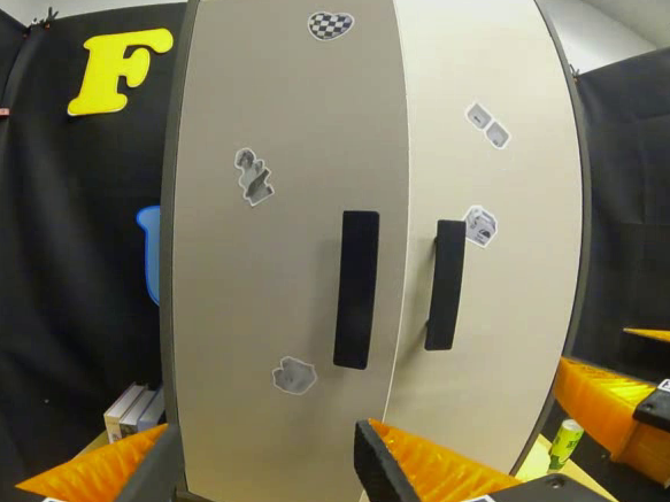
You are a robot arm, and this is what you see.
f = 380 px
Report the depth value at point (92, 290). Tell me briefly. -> I'd say 808 mm.
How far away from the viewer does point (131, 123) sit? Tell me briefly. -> Around 812 mm.
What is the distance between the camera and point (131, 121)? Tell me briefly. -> Looks like 812 mm.
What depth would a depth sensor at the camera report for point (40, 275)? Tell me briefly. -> Its depth is about 755 mm.
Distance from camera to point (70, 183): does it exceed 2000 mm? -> no
